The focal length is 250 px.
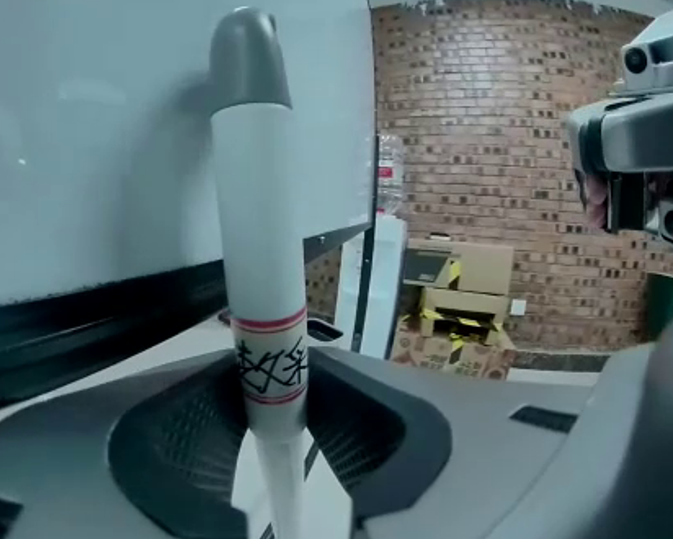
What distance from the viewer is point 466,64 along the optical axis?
1.23m

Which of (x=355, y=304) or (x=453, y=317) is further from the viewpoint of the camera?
(x=355, y=304)

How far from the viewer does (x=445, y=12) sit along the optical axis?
3.773 ft

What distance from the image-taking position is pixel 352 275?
134.0 centimetres

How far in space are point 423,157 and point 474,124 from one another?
38.0 centimetres

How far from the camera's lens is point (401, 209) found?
156.1cm

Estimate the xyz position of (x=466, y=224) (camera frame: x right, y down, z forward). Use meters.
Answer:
(0.791, -0.243, 1.464)

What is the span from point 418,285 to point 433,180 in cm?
66.2

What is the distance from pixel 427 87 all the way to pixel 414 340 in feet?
4.93

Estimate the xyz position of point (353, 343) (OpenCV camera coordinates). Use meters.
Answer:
(0.070, 0.286, 0.978)

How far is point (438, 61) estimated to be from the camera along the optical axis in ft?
4.16

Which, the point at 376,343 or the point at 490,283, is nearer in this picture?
the point at 490,283

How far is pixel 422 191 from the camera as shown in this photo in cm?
150.1

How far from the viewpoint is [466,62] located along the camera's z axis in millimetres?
1225

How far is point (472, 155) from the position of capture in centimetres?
136.6

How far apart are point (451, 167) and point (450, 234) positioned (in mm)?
404

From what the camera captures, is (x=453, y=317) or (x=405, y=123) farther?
(x=405, y=123)
